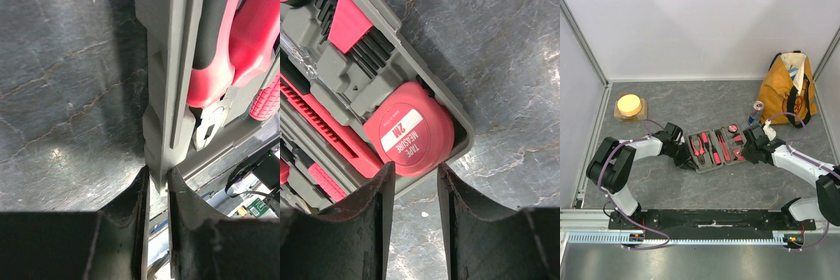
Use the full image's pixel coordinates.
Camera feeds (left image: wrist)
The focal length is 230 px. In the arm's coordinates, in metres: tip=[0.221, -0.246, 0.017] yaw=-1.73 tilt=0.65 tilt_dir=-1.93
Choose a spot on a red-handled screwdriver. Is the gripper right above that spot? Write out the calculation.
Red-handled screwdriver: at (275, 94)
Where the gripper would land: (146, 156)
Offset right in the image ~ 0.089 m
Offset up in the image ~ 0.024 m
Image right, in the arm's axes = (cos(yaw), sin(yaw)) = (cos(-1.73), sin(-1.73)) = (-0.159, -0.987)
Image up, in the arm's axes = (-sin(yaw), cos(yaw)) = (0.987, -0.159)
Move = offset right * image right + offset up * image up = 0.089 * (-0.159, -0.987) + 0.024 * (0.987, -0.159) = (0.010, -0.092) m
New position = tip + move = (0.221, -0.246) + (0.010, -0.092) = (0.231, -0.338) m
Distance to move = sqrt(0.010**2 + (-0.092)**2) = 0.093 m
Lined up (within 0.02 m)? 0.093 >= 0.02, so no
